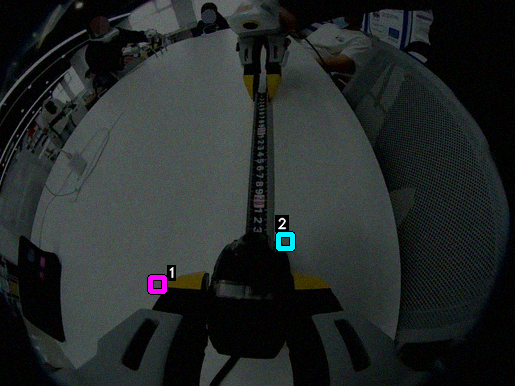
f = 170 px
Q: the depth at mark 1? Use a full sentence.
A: The camera is separated from mark 1 by 15.3 centimeters.
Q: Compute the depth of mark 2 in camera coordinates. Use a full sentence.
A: In camera coordinates, mark 2 has a depth of 16.6 centimeters.
